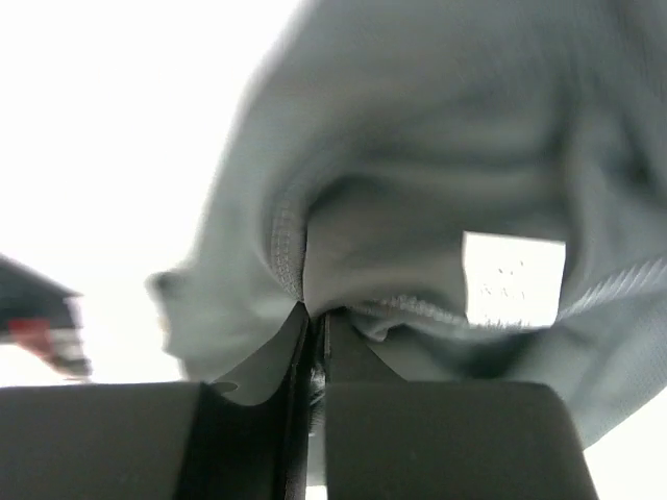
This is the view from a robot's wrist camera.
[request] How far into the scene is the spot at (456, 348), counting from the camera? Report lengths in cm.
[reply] 15
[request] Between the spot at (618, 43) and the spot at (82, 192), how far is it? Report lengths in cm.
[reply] 23
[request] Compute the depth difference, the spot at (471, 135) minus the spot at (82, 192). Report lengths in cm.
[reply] -8
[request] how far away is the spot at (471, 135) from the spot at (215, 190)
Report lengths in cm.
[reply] 11
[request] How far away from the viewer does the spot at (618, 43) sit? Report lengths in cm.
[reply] 11
